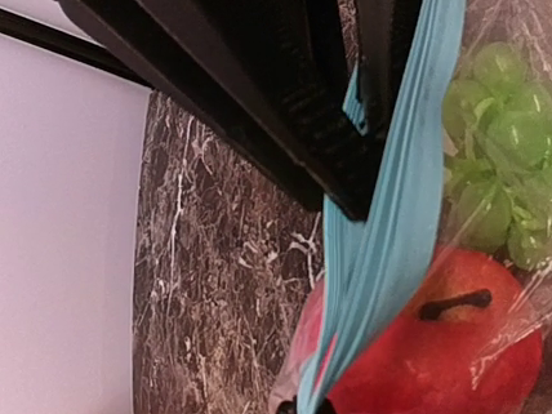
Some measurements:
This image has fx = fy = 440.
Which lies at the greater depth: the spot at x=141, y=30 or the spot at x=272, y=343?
The spot at x=272, y=343
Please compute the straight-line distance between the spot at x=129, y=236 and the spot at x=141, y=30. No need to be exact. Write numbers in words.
Sixty-five centimetres
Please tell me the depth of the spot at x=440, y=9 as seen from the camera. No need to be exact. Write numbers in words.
Eight centimetres
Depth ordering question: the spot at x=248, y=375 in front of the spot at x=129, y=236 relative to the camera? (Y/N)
Y
